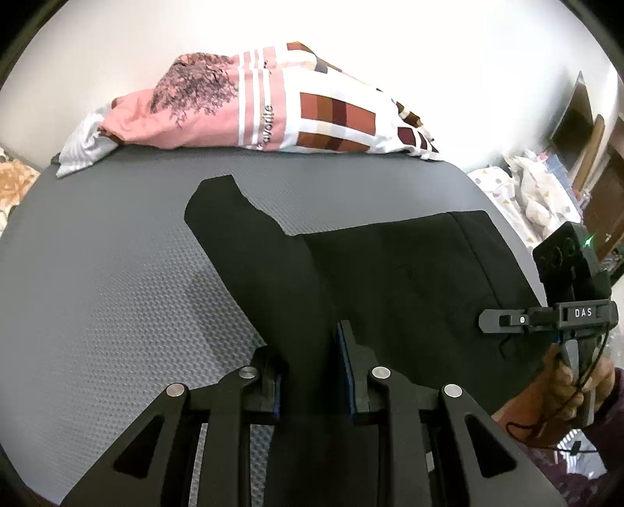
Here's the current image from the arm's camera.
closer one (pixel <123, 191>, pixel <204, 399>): Pixel <204, 399>.
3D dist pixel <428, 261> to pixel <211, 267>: 199mm.
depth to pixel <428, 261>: 194mm.
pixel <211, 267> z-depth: 213mm.
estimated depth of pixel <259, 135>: 328mm.
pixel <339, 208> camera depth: 310mm.
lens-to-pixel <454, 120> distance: 584mm.
